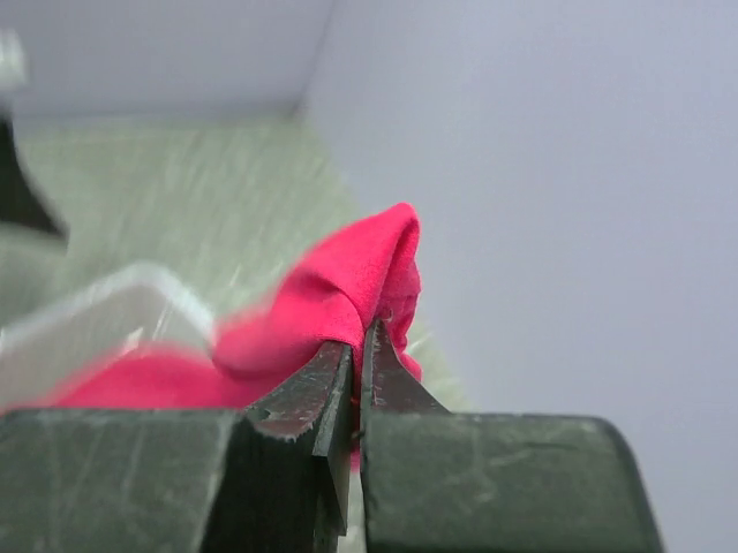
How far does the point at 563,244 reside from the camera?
1.829ft

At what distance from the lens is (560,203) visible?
0.548 m

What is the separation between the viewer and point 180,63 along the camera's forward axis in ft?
2.569

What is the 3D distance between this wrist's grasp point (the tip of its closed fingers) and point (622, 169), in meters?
0.444

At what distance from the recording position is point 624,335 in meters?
0.520

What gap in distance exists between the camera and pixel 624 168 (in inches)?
18.85

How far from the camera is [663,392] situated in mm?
496

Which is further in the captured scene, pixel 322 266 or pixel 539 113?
pixel 539 113

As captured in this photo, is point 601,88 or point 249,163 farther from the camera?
point 249,163

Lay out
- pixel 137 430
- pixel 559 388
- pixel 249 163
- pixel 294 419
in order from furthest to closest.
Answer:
pixel 249 163 > pixel 559 388 > pixel 294 419 > pixel 137 430

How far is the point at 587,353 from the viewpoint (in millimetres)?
564

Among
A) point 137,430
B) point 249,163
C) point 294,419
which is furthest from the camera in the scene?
point 249,163

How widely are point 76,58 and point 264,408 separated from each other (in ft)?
2.755

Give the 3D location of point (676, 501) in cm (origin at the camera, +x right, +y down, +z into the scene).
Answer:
(34.1, 26.0, 51.2)

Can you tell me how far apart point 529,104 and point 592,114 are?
0.084 meters

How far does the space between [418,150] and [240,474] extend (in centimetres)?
73.5

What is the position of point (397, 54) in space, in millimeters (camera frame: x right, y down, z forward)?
(31, -352, 723)

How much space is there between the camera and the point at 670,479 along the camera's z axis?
1.682 ft

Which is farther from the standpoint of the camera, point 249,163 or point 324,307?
point 249,163

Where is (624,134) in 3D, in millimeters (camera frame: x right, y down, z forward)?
(258, -147, 470)

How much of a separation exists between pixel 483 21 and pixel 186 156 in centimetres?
52.3

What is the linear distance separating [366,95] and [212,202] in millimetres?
330

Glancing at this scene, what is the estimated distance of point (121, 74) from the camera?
2.452 ft

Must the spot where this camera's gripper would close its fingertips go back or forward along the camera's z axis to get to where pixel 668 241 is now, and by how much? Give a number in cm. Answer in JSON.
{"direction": "forward", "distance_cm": 31.0}

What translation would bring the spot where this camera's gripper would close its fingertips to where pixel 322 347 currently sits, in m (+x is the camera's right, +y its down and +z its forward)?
(-0.009, 0.001, -0.031)

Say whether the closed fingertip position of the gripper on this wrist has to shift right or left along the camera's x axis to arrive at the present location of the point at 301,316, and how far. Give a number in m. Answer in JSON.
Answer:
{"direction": "left", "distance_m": 0.018}

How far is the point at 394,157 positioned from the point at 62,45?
0.531 metres
